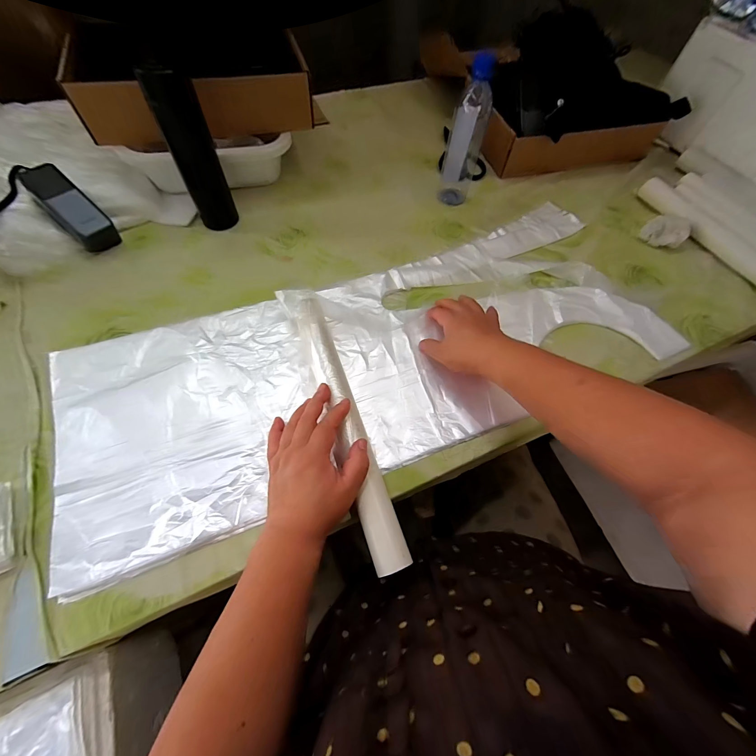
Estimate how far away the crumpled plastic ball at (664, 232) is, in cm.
59.4
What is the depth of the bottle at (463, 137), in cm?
56.4
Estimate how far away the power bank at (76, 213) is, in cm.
51.1
